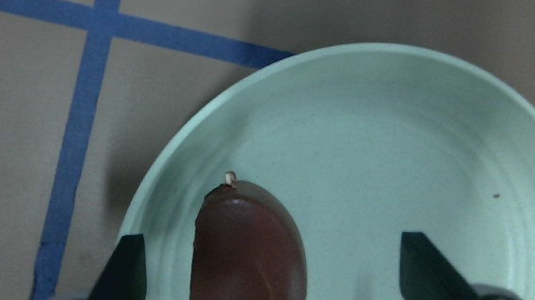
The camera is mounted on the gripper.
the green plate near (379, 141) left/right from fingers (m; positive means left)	-0.05
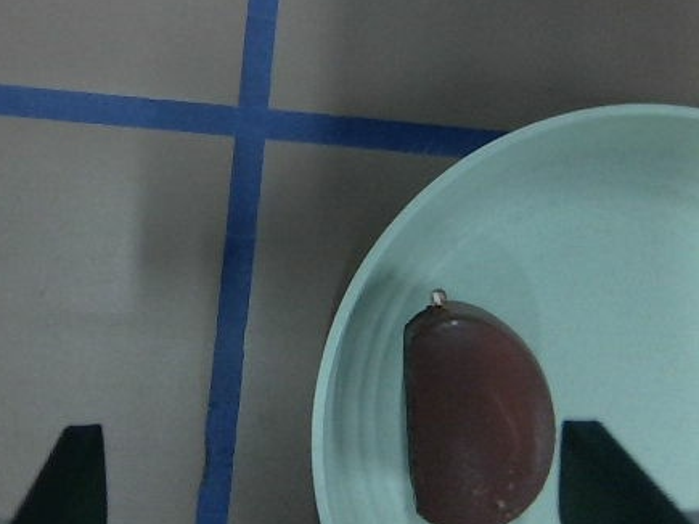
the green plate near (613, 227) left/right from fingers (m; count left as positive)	-0.10
